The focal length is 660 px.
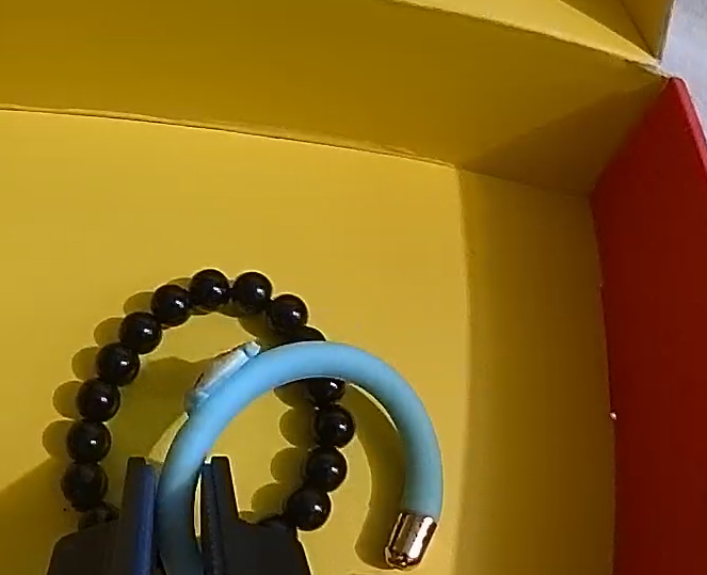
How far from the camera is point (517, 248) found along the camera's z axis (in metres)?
0.183

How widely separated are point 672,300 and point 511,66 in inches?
2.75

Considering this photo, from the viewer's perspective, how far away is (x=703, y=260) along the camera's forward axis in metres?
0.137

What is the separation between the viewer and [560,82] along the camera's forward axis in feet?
0.543

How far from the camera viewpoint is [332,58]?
0.541 ft

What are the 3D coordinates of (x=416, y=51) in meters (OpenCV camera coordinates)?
(0.018, -0.059, 0.162)

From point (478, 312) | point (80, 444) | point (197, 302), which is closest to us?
point (80, 444)

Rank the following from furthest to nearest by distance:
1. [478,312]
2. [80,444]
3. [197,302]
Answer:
[478,312] → [197,302] → [80,444]

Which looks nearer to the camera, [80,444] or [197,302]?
[80,444]

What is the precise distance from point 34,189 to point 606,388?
0.539 ft

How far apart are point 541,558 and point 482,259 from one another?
78 millimetres

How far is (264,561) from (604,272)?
0.134 meters

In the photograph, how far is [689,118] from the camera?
0.148 metres

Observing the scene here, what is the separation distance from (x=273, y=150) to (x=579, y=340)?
100 mm

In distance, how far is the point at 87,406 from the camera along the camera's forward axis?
5.12 inches

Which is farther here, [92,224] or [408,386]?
[92,224]

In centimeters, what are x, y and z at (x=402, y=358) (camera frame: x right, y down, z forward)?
(1.2, 1.7, 15.9)

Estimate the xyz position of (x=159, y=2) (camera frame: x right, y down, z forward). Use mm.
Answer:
(-45, -73, 151)

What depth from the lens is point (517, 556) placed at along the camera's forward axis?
0.140m

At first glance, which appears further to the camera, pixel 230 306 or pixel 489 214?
pixel 489 214

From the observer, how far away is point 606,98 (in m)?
0.168

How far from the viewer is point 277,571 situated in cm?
8.9

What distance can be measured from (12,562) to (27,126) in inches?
4.97
